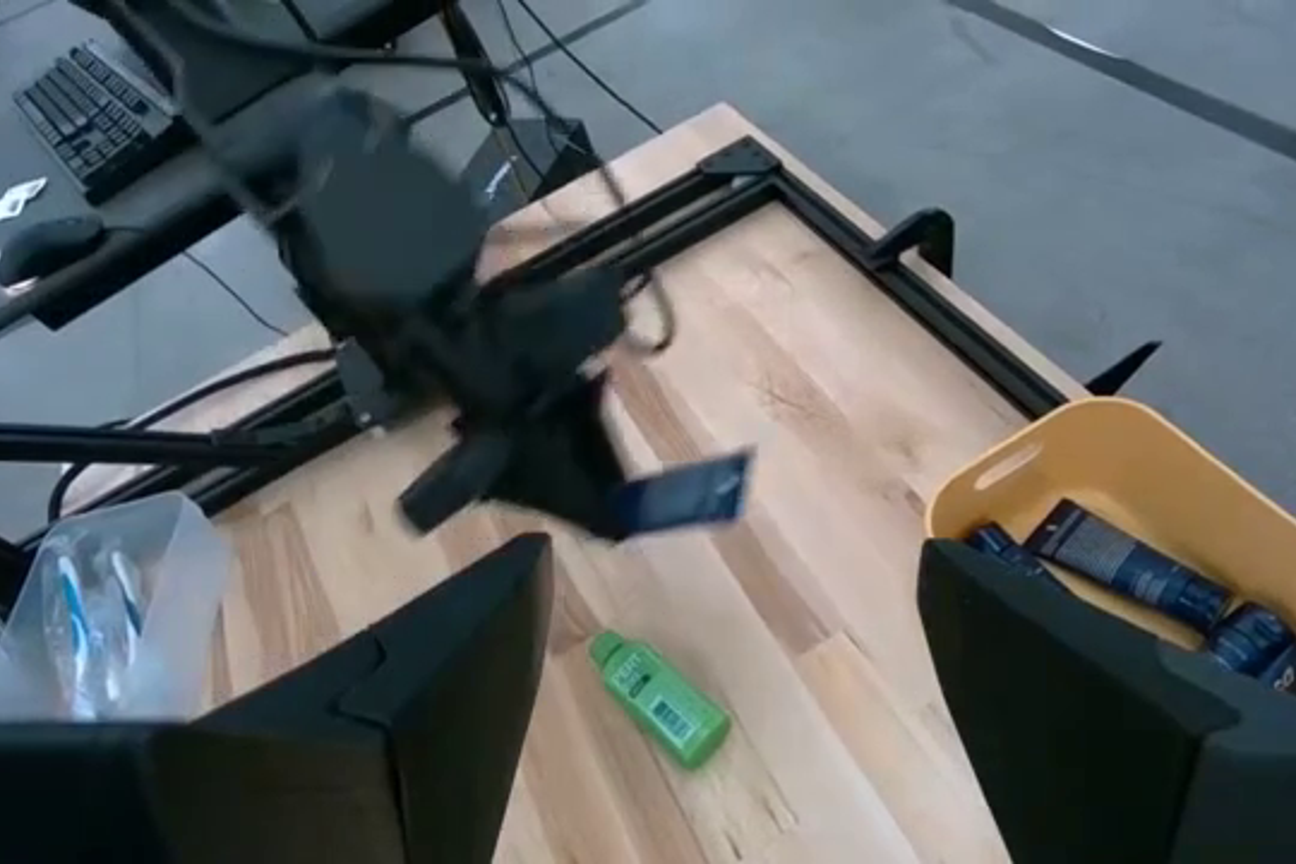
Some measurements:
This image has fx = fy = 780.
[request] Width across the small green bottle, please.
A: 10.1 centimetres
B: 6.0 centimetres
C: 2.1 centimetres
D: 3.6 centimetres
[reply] D
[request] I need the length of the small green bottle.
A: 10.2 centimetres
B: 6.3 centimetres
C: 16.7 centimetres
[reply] A
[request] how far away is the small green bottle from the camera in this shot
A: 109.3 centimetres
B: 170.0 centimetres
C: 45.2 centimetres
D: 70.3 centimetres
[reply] C
